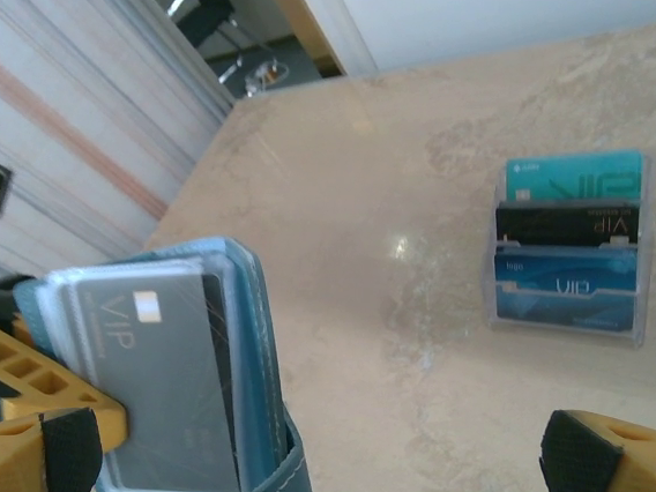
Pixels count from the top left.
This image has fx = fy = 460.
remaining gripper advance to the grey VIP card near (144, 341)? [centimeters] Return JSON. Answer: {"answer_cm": 6.1}
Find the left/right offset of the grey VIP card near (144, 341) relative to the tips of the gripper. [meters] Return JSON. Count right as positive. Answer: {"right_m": -0.061}
